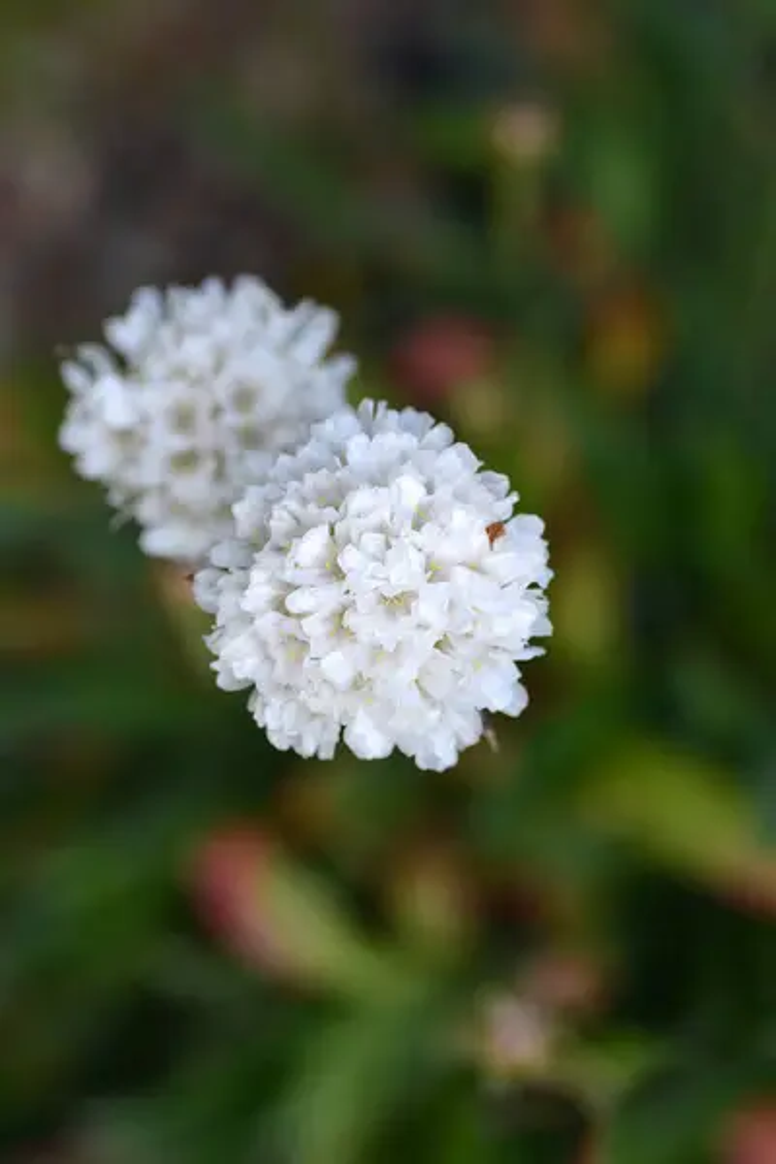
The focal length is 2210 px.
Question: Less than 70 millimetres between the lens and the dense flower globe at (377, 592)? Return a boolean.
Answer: false

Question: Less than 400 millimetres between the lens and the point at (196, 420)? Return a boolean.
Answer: true

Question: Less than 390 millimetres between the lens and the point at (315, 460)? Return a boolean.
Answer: true

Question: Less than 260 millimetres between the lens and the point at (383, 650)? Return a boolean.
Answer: true

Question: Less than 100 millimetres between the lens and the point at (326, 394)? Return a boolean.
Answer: false

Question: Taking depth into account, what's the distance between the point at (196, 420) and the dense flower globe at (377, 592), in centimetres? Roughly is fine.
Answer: 3 centimetres

